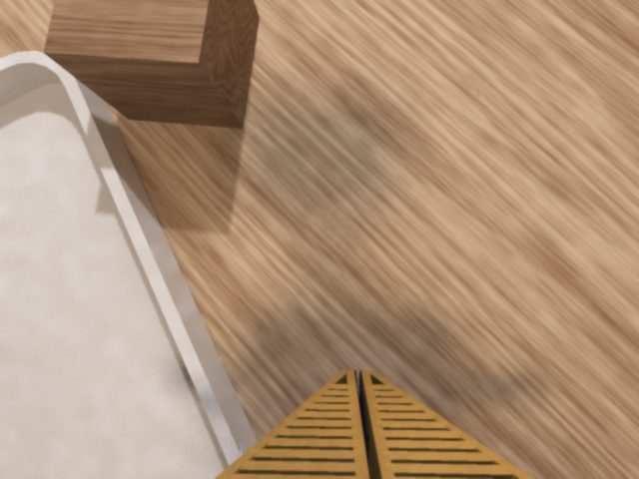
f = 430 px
<question>On which side, left or right, of the fingers is the block?</question>
<answer>Left.</answer>
<question>Sideways and up-down adjustment to point the claw at pixel x=338, y=87 in meters?</question>
<answer>Left by 0.006 m and up by 0.100 m.</answer>
<question>What advance is still needed to bring the fingertips level with the block in meters?</question>
<answer>0.010 m.</answer>
<question>Does pixel x=257, y=336 lie left or right of the jaws?</question>
<answer>Left.</answer>
<question>How far off is pixel x=471, y=294 from the fingertips in each gripper direction in meters?</question>
<answer>Right by 0.044 m, up by 0.023 m and forward by 0.026 m.</answer>
<question>up or down in the cam view to aim at the block</question>
<answer>Up.</answer>
<question>Measure how far pixel x=257, y=336 sits above or below the gripper's centerline in the wrist view. [meters]</question>
<answer>Up by 0.005 m.</answer>
